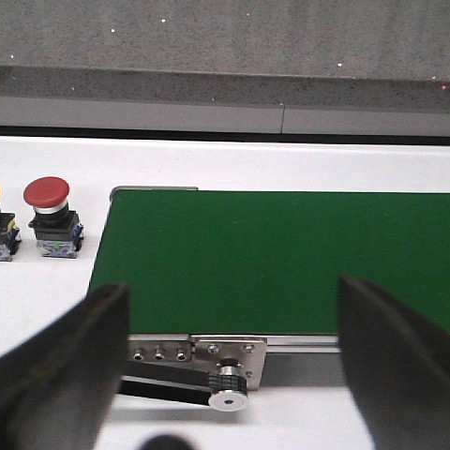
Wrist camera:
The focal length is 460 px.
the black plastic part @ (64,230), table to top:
4.5 centimeters.
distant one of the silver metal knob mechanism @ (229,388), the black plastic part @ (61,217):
The black plastic part.
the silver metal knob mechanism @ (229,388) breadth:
2.5 centimeters.
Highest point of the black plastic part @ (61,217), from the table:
5.4 centimeters.
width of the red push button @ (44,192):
3.8 centimeters.
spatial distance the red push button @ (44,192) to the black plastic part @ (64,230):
4.0 centimeters.
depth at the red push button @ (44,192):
40.4 centimeters.
